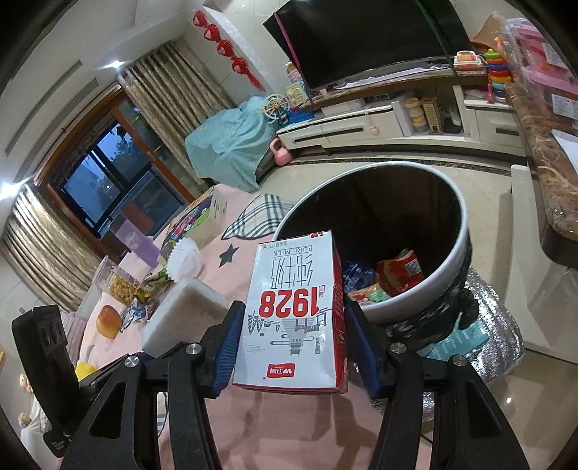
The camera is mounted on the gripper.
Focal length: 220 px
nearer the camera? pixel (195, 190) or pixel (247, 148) pixel (247, 148)
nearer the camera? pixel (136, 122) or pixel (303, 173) pixel (303, 173)
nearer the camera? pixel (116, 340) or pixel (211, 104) pixel (116, 340)
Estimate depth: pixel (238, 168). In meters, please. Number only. 1.78
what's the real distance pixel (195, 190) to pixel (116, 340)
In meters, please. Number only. 2.54
